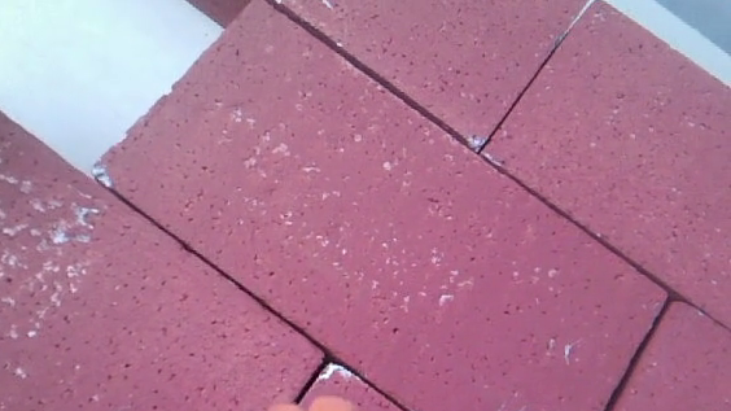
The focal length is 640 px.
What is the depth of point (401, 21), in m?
0.310
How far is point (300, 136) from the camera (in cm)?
28.8
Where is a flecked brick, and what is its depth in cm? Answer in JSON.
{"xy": [415, 262], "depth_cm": 28.0}
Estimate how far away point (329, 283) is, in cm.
27.3
